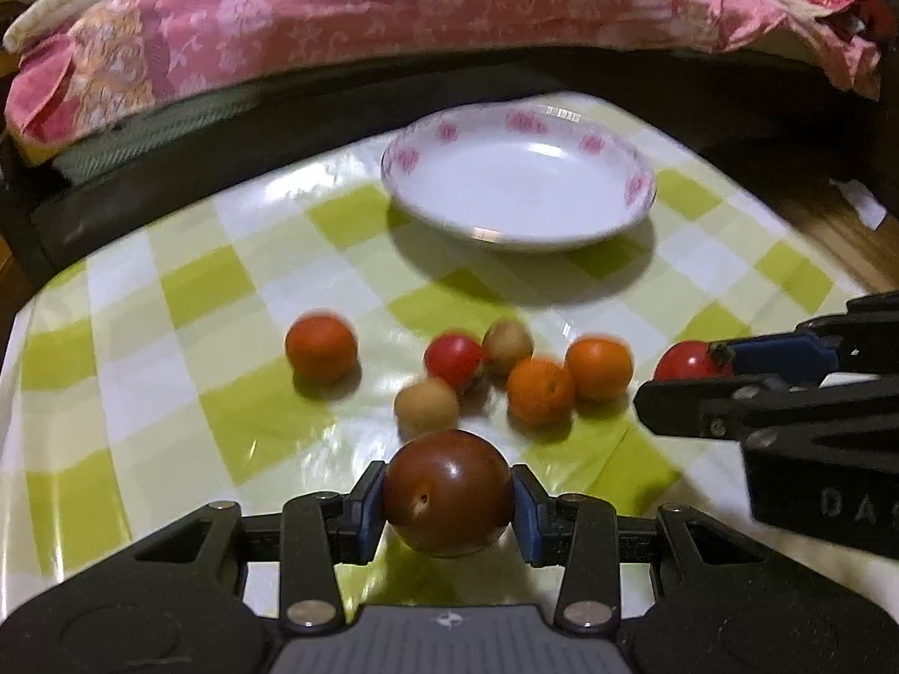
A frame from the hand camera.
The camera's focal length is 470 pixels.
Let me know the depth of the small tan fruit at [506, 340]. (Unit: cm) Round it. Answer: 21 centimeters
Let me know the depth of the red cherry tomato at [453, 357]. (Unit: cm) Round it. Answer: 20 centimeters
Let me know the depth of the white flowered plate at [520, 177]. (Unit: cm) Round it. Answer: 32 centimeters
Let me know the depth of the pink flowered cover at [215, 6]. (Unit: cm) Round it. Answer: 25 centimeters
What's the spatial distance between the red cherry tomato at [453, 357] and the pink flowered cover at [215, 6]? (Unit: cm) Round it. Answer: 32 centimeters
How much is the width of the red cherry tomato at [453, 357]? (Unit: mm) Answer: 25 millimeters
